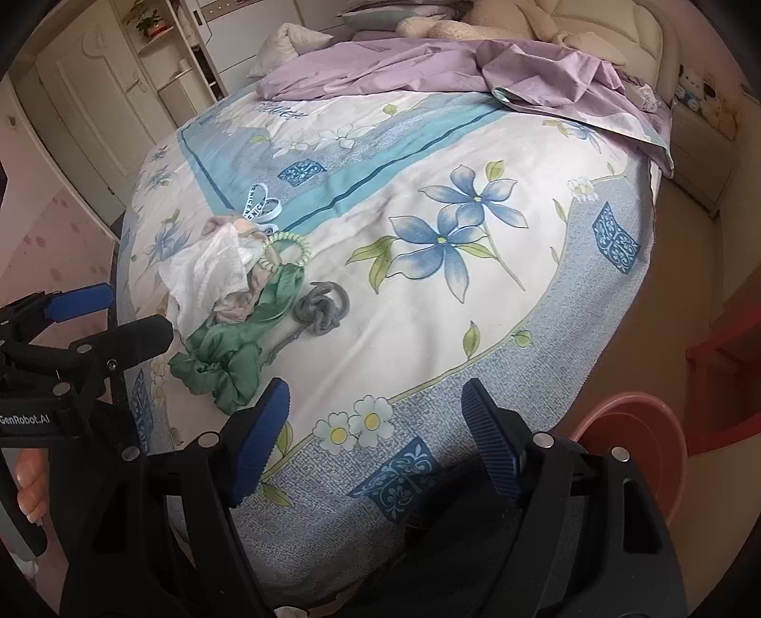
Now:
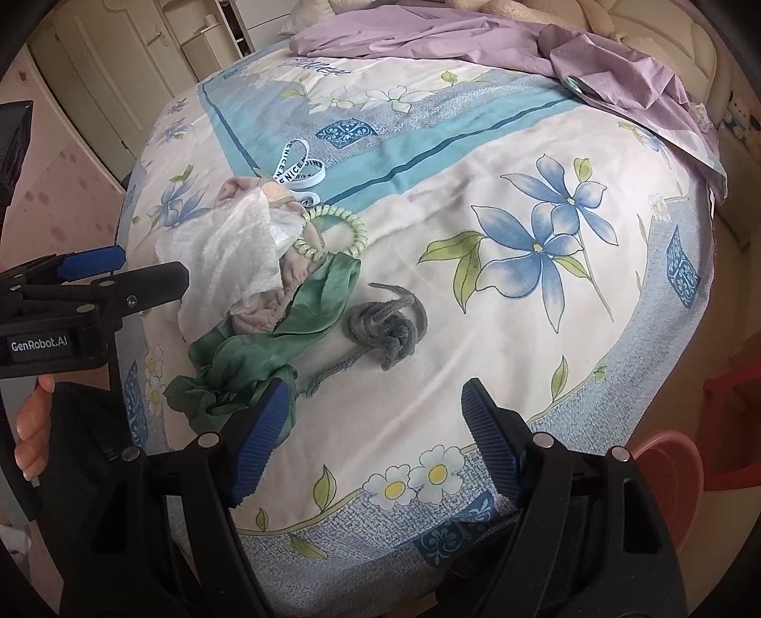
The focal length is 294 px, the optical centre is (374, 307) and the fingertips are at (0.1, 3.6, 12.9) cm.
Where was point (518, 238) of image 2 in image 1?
[424, 235]
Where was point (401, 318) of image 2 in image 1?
[326, 299]
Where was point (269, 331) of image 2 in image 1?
[241, 321]
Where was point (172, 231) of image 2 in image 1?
[170, 259]
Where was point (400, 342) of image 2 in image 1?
[323, 313]
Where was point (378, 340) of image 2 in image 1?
[312, 316]
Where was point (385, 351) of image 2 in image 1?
[314, 321]
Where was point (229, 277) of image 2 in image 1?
[212, 285]
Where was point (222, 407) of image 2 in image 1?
[209, 372]
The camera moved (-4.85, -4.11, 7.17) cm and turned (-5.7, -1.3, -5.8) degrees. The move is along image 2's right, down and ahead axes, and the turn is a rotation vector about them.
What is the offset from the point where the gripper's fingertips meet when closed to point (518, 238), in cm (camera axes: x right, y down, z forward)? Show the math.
In image 1: (424, 235)
Lens distortion: too large to triangulate
Depth by eye ~ 21.1 cm
Right of the camera ~ 11.6 cm
Down from the camera ~ -5.5 cm
From the fingertips = (right, down, depth) - fingertips = (11.6, -5.5, 21.1) - (0.1, 3.6, 12.9) = (11.5, -9.1, 8.2) cm
Between the fingers? no
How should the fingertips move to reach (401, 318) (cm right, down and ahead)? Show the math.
In image 1: (326, 299)
Lens distortion: small
With the camera's turn undone = (326, 299) rotated by (5.7, 1.3, 5.8) degrees = (335, 265)
Parallax in x = 335 - 401 = -66 px
Pixels from centre = 335 - 374 = -39 px
Depth = (focal length * move right - pixels from centre * move ahead) / parallax = (294 * (-4.85) - (-39) * 7.17) / (-66) = (-1425.9 - (-279.63)) / (-66) = -1146.27 / (-66) = 17.4 cm
Right of the camera = (x - centre x) * depth / focal length = (401 - 374) * 17.4 / 294 = 1.6 cm
Down from the camera = (y - centre y) * depth / focal length = (318 - 307) * 17.4 / 294 = 0.7 cm
From the fingertips = (right, down, depth) - fingertips = (1.6, 0.7, 17.4) - (0.1, 3.6, 12.9) = (1.5, -2.9, 4.5) cm
Between the fingers? no
